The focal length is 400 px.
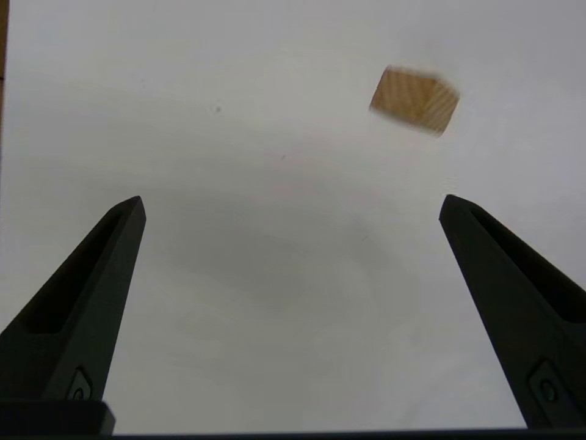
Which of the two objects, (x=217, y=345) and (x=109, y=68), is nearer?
(x=109, y=68)

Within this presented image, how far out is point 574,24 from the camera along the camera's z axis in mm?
234

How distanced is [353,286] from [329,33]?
161 mm

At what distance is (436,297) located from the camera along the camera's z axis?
0.273m

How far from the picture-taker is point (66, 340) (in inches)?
2.70

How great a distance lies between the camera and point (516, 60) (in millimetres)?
239

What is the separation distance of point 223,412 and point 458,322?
18.6 cm

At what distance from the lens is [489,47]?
9.36 inches

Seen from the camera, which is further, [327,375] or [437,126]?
[327,375]

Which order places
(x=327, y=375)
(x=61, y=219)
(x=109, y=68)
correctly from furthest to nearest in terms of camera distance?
1. (x=327, y=375)
2. (x=61, y=219)
3. (x=109, y=68)

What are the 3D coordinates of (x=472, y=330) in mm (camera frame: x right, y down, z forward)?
(124, 77, 278)

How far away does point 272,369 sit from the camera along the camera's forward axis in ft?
0.945

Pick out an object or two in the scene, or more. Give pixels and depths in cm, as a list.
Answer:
- wedge (414,100): 24.0 cm

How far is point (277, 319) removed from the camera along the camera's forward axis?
0.914 feet

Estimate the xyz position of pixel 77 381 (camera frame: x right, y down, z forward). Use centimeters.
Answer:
(-4.1, 3.1, 7.1)

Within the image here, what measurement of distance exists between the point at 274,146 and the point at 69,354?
0.651 ft

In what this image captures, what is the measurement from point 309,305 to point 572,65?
216 millimetres

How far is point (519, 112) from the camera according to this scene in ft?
0.806
